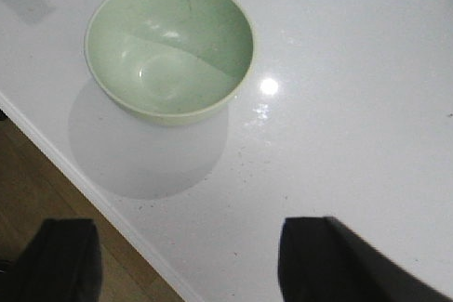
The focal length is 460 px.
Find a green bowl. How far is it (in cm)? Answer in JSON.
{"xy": [168, 40], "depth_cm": 41.1}
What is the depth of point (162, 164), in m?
0.376
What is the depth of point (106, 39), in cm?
36.8
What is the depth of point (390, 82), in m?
0.417
